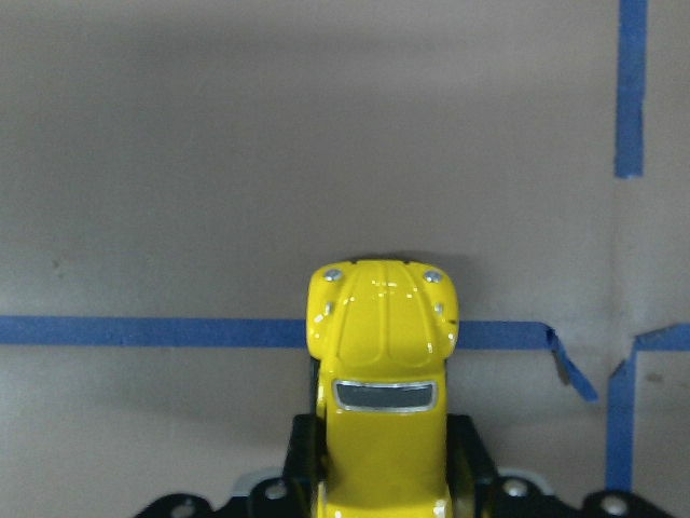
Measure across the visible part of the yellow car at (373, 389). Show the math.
Real span ≈ 3.8 cm
Endpoints: (316, 389), (444, 389)
Span in the image = 444 - 316 = 128 px
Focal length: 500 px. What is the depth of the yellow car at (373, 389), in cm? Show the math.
Distance from the camera = focal length × real span / span in the image = 500 × 3.8 / 128 = 14.8 cm
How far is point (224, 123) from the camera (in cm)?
17.6
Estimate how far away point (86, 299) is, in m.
0.177
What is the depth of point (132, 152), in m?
0.176
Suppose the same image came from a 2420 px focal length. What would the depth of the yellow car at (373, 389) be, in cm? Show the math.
Distance from the camera = focal length × real span / span in the image = 2420 × 3.8 / 128 = 71.8 cm
